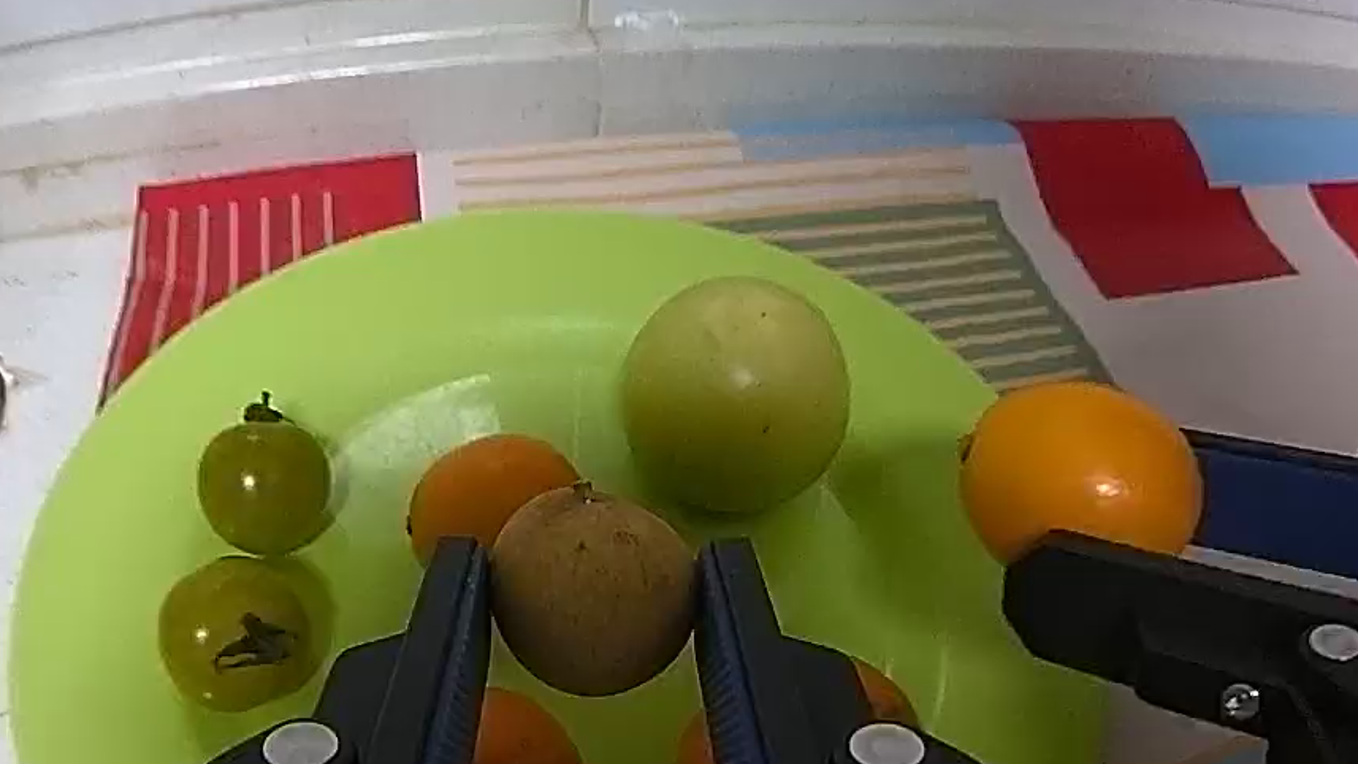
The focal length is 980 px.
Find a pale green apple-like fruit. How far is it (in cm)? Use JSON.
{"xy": [734, 395], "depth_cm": 19.2}
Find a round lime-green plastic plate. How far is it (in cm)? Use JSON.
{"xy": [446, 273], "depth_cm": 25.1}
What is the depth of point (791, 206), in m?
0.29
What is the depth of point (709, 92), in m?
0.31
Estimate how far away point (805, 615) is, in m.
0.19
